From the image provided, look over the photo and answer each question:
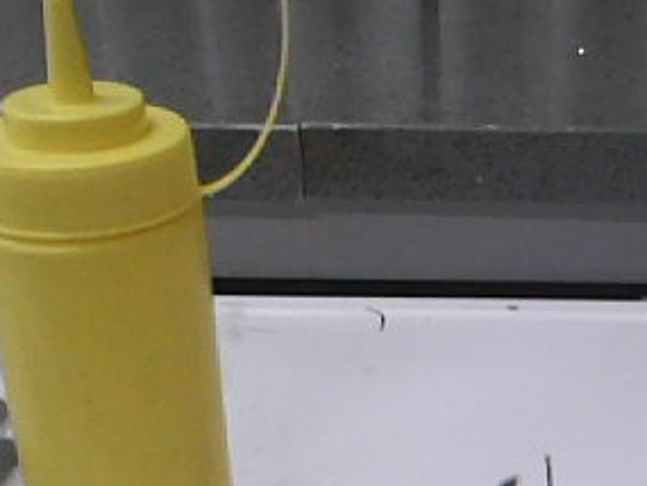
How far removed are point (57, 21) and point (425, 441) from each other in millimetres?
239

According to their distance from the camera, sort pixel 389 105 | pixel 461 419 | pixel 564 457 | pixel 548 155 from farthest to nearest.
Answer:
pixel 389 105 → pixel 548 155 → pixel 461 419 → pixel 564 457

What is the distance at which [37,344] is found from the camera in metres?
0.322

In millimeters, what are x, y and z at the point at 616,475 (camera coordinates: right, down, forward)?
(118, 94, 438)

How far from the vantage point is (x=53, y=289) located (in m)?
0.314

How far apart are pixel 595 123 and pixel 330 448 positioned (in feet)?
0.697

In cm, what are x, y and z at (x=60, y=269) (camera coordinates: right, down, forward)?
(-7.0, 0.7, 31.2)

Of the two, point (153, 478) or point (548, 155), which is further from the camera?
point (548, 155)

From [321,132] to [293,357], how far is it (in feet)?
0.369

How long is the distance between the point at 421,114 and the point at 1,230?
0.985 feet

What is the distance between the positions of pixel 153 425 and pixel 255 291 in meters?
0.286

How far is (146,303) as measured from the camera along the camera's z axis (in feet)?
1.052

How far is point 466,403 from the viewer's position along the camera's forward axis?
1.630 ft

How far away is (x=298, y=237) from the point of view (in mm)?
599

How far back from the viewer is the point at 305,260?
60.4 centimetres

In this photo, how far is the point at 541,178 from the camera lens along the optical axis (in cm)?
55.3

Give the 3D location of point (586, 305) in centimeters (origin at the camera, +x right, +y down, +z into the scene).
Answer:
(13.8, 3.3, 57.6)

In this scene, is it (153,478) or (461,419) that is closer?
(153,478)

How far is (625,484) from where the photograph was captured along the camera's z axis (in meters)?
0.431

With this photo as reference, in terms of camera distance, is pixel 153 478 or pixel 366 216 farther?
pixel 366 216

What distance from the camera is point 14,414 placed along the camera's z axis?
0.342m

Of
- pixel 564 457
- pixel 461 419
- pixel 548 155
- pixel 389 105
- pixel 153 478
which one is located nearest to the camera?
pixel 153 478
